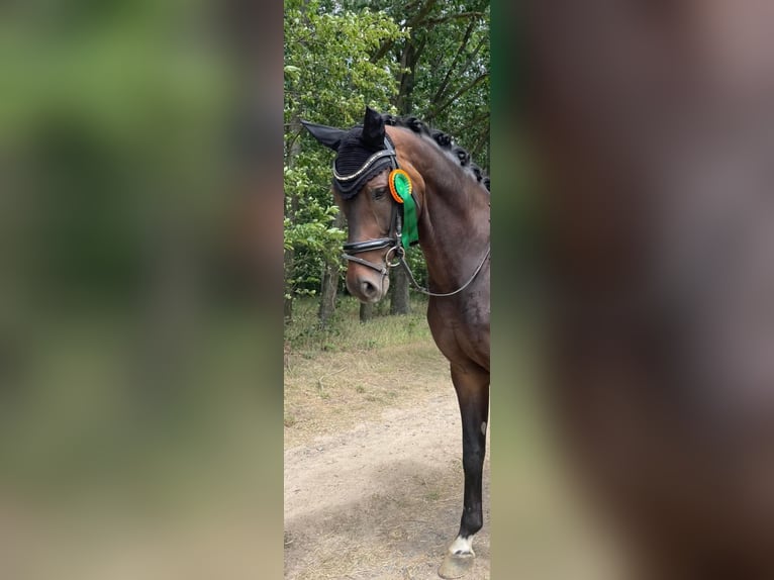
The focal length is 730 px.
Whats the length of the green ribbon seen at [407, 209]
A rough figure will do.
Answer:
25 cm
